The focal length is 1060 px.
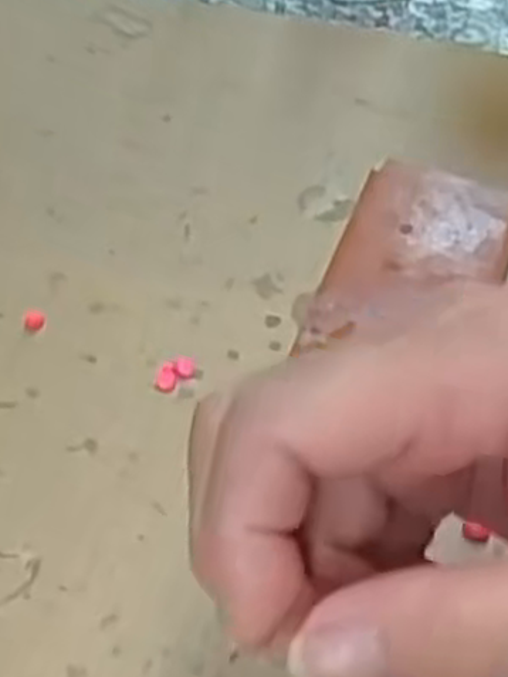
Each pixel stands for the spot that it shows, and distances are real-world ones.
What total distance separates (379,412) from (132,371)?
7.30 inches

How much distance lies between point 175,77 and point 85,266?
10.6cm

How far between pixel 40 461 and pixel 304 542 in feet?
0.456

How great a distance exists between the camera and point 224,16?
0.474 metres

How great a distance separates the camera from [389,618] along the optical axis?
0.589 ft

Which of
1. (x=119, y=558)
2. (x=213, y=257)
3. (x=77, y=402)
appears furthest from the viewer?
(x=213, y=257)

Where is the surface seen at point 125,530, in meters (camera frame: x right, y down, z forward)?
(-0.038, 0.056, 0.310)

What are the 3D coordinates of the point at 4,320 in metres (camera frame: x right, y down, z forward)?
(-0.084, -0.006, 0.361)

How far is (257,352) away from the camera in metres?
0.354

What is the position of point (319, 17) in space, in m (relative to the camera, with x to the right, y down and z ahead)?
(0.029, -0.141, 0.480)

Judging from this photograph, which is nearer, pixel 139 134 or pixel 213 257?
pixel 213 257

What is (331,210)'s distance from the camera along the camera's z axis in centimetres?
39.4

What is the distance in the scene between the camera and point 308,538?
0.682 feet

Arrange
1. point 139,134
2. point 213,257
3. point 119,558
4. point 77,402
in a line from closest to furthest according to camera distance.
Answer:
point 119,558
point 77,402
point 213,257
point 139,134

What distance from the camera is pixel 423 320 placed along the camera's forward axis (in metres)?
0.353

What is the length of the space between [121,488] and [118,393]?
36 mm

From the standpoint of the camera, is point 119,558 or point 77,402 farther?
point 77,402

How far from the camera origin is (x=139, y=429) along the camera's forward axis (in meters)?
0.333

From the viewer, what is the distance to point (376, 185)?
1.302 ft

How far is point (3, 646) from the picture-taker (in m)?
0.287

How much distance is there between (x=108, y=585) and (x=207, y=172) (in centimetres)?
17.3

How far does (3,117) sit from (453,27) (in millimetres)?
197
